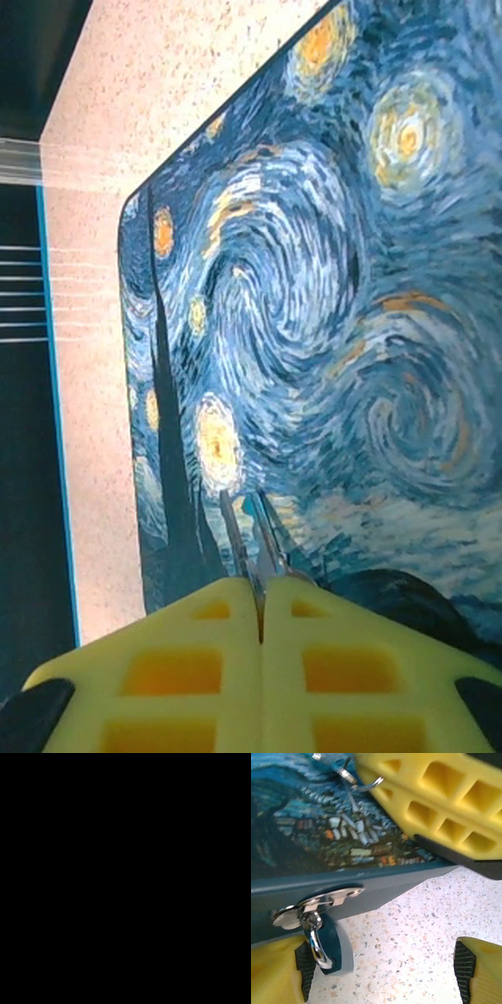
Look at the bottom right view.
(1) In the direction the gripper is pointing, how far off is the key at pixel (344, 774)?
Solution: 0.8 inches
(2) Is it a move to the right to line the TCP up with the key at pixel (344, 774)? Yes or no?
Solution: No
